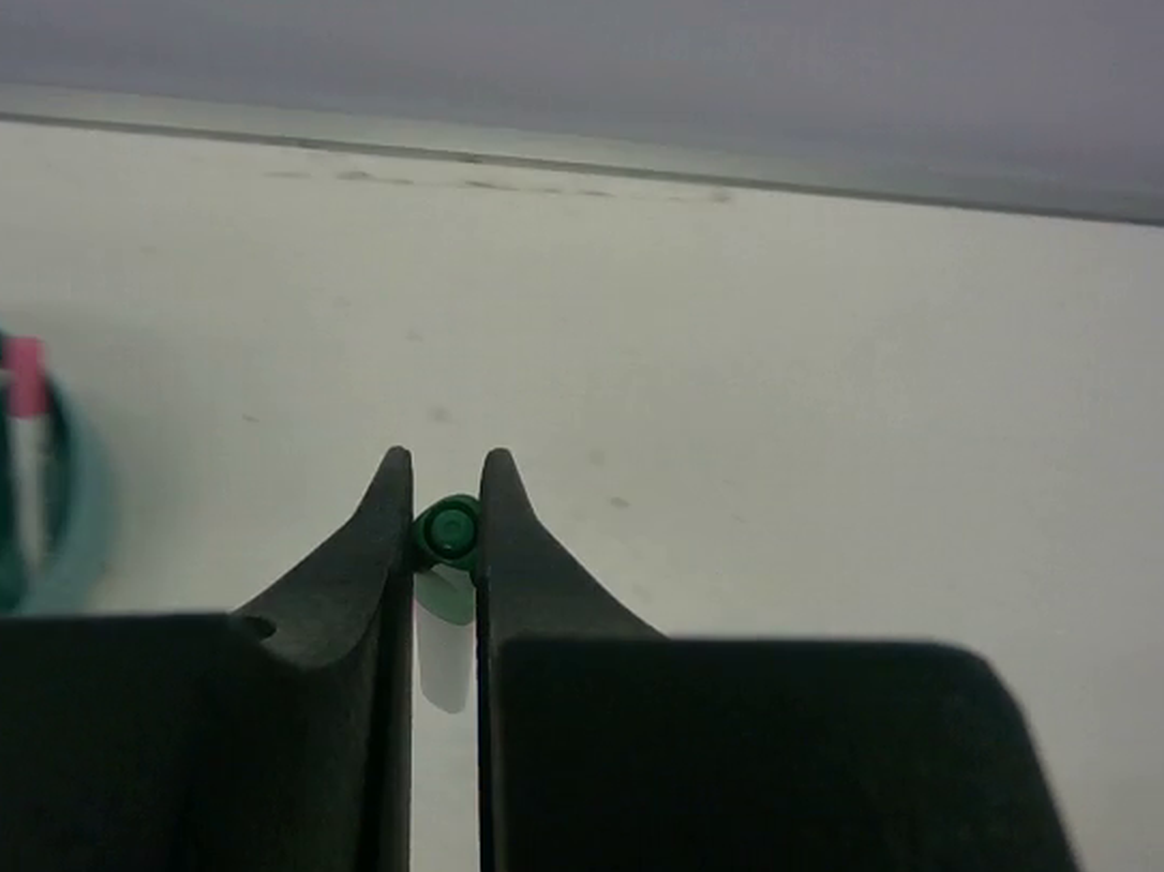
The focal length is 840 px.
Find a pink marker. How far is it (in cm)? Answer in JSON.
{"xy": [26, 410], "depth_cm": 30.4}
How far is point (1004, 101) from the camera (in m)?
0.511
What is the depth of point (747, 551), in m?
0.451
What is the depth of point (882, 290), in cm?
52.6
